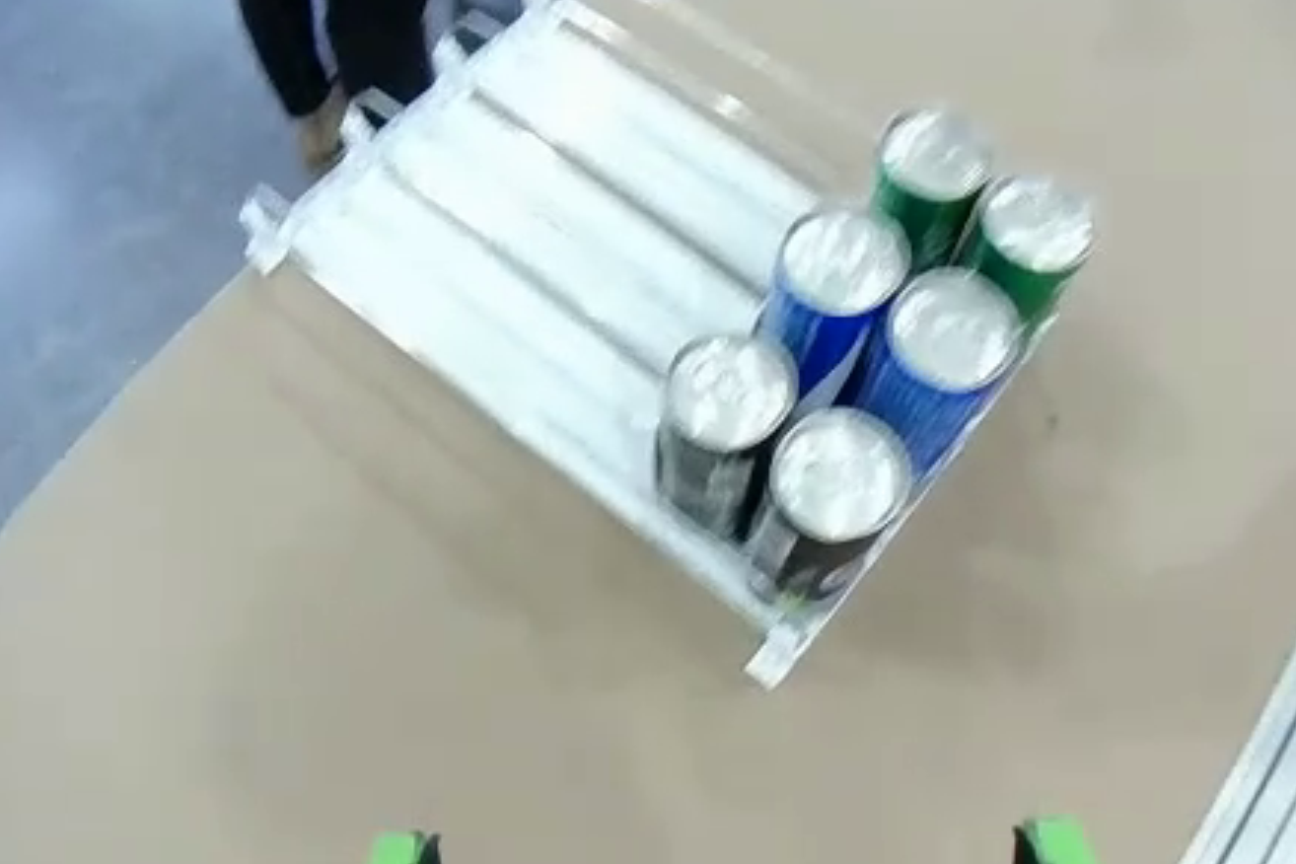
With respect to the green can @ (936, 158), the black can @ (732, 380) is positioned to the left in the frame.
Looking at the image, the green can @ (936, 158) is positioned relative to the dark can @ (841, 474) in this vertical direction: up.
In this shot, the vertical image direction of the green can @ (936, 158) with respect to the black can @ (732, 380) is up.
